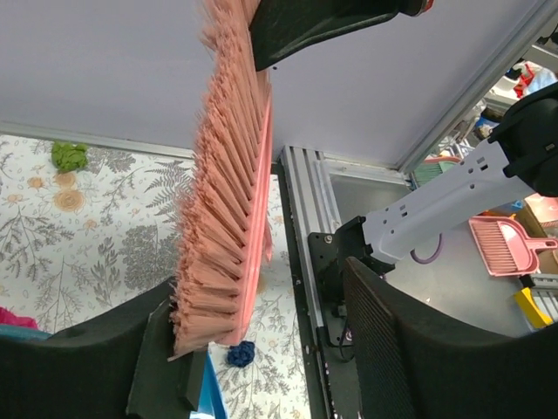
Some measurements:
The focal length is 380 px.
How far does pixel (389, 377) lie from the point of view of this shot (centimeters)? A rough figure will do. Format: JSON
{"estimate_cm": 8}
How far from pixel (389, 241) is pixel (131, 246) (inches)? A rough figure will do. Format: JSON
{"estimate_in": 14}
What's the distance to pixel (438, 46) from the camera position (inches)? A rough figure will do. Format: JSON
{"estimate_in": 25}
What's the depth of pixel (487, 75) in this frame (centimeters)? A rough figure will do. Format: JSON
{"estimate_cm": 68}
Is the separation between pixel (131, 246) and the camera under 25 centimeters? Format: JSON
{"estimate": false}
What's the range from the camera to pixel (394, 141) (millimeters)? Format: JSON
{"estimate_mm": 825}
